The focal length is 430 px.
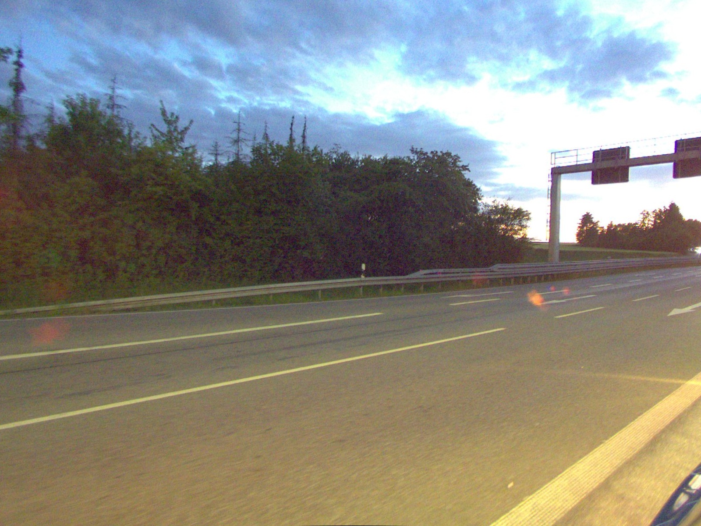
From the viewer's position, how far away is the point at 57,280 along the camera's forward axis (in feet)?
49.4

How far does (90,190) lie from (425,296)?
13.3m

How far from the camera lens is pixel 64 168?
60.3ft

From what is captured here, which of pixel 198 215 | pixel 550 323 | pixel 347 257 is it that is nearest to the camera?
pixel 550 323

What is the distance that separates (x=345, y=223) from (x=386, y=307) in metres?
9.50

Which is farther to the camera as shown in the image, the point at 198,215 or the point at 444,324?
the point at 198,215

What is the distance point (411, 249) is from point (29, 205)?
1794 cm

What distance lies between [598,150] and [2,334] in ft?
104

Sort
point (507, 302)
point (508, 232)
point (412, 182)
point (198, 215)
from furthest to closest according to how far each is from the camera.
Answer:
point (508, 232)
point (412, 182)
point (198, 215)
point (507, 302)

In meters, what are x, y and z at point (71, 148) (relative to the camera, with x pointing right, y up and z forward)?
(-12.53, 4.95, 19.59)

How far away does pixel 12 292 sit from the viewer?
14.1 meters

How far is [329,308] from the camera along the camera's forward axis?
12.8 metres

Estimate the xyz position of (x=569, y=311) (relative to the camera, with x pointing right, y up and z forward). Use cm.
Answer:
(585, -124, 1155)

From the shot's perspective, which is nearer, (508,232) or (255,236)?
(255,236)

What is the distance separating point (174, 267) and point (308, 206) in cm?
705

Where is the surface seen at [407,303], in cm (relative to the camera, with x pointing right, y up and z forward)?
(185, -125, 1398)

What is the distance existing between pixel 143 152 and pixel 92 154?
17.5ft

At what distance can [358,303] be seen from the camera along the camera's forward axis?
1391 centimetres

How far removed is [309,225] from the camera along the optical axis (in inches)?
814

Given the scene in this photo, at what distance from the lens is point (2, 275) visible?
14.3m

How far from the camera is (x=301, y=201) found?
21092mm

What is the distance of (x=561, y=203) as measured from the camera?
101 ft

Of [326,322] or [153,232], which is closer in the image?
[326,322]
